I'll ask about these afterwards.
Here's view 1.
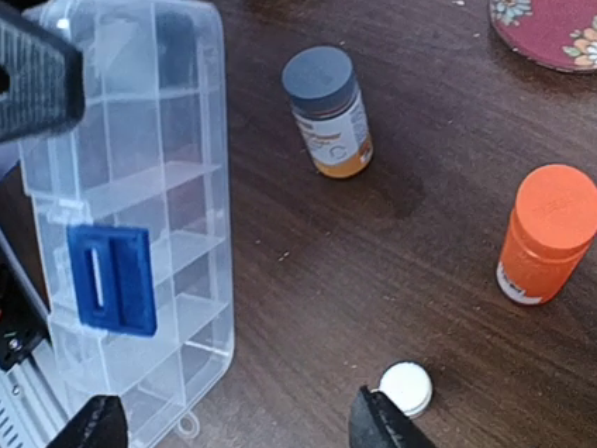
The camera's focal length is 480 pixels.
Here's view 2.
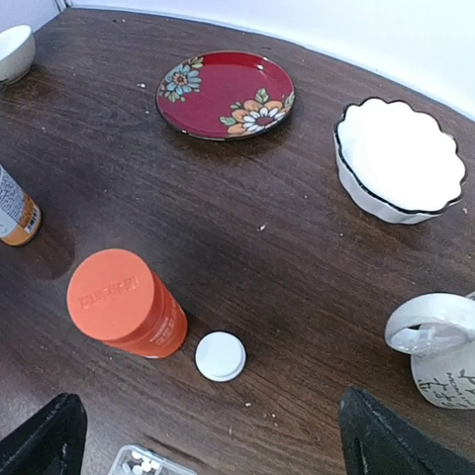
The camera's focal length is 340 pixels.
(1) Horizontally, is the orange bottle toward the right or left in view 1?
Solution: Right
